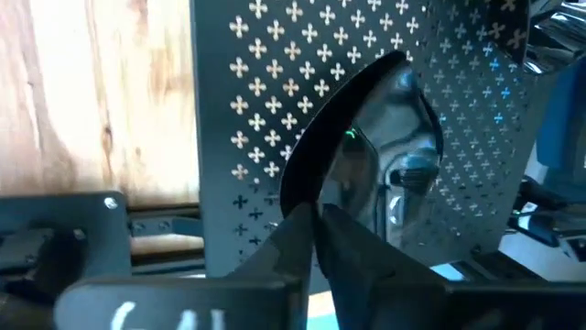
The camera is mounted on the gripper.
pixel [270, 217] observed depth ... 0.16 m
dist pixel [337, 231] to pixel [224, 147] ... 0.08 m
relative depth pixel [73, 282] wrt pixel [337, 231] ... 0.15 m
distant one of pixel [224, 147], pixel [154, 228] ... pixel [154, 228]
